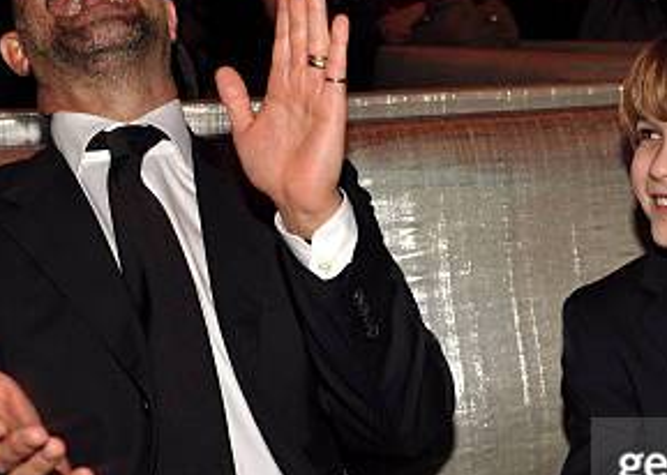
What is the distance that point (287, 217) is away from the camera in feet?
6.07

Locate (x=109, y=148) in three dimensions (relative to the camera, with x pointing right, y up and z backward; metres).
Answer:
(-0.25, 0.10, -1.96)

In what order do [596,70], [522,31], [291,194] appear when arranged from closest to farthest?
[291,194]
[596,70]
[522,31]

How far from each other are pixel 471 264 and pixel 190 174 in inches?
18.7

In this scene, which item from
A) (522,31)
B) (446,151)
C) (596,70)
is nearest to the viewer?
(446,151)

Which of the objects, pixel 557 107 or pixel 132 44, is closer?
pixel 132 44

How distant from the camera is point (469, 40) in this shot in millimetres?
5522

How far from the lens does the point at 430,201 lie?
2.37m

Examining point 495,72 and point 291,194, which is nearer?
point 291,194

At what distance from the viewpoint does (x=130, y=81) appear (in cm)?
207

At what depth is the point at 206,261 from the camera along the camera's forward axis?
2.01 meters

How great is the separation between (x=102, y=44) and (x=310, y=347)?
43 centimetres

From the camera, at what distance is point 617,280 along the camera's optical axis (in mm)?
2040

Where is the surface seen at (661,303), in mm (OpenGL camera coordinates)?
(372, -74, -1979)

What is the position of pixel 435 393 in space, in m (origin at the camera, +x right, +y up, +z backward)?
(0.11, -0.17, -1.94)

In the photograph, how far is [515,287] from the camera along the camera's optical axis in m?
2.40

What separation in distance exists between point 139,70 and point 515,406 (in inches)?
28.0

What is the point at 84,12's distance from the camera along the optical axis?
2.06m

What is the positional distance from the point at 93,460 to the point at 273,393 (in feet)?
0.69

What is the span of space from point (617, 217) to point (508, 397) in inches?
12.0

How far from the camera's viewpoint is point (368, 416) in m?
1.91

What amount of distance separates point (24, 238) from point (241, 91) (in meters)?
0.28

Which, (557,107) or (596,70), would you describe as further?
(596,70)
